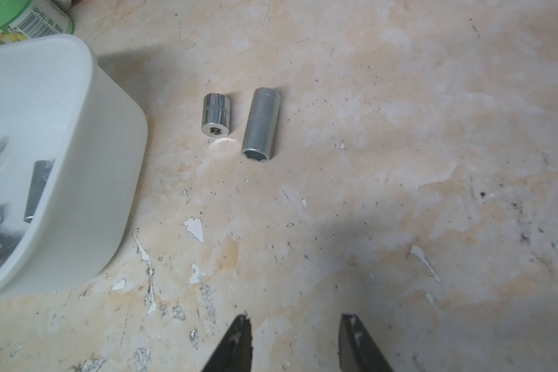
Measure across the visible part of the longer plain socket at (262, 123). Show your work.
Actual size ≈ 1.9 cm
Endpoints: (247, 121), (275, 126)
Size in pixels = sqrt((275 - 247)^2 + (126 - 121)^2) = 28 px
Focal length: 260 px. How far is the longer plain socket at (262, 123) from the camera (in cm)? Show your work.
Distance from the camera = focal length * actual size / size in pixels = 260 * 1.9 / 28 = 17.6 cm
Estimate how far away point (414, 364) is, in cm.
12.7
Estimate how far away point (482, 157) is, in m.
0.15
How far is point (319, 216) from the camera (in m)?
0.16
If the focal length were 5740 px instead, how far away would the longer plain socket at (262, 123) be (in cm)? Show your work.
Distance from the camera = focal length * actual size / size in pixels = 5740 * 1.9 / 28 = 389.5 cm
